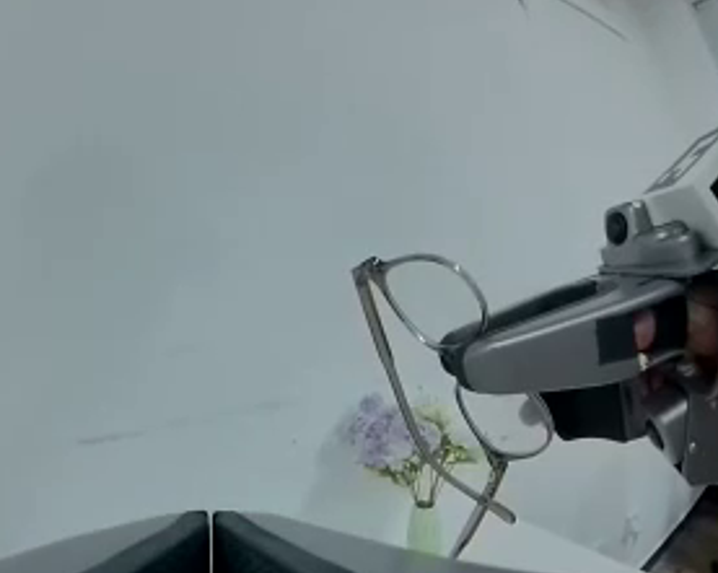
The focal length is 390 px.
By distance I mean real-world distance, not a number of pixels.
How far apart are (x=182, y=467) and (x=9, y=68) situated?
2.192 feet

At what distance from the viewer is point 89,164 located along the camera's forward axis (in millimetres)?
451

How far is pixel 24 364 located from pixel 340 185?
562 millimetres

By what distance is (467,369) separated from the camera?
17.9cm

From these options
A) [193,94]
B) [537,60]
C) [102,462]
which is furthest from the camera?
[537,60]

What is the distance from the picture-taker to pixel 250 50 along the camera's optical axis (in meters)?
0.606

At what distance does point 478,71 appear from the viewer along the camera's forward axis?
909mm

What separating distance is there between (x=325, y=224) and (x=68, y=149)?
41.0 centimetres

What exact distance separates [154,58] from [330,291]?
47.0cm

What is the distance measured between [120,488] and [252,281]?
36.2 centimetres

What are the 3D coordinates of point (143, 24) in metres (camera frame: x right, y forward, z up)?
(-0.312, 0.512, 0.442)

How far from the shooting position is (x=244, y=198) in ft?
1.875

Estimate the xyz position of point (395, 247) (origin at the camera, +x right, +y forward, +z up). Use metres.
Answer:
(0.064, 0.710, 0.067)

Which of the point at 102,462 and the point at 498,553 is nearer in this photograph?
the point at 102,462

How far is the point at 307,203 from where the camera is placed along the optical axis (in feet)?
2.056

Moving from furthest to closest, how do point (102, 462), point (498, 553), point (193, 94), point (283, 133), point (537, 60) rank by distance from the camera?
point (537, 60)
point (498, 553)
point (283, 133)
point (193, 94)
point (102, 462)

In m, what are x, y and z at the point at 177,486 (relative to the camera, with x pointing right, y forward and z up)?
(-0.243, 0.471, -0.288)

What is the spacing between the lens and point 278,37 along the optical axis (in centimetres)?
63.9

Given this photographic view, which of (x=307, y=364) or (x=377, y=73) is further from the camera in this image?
(x=377, y=73)

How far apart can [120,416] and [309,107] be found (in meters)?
0.582

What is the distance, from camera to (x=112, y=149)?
47.1 cm

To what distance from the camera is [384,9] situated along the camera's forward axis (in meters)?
0.785

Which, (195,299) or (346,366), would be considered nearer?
(195,299)
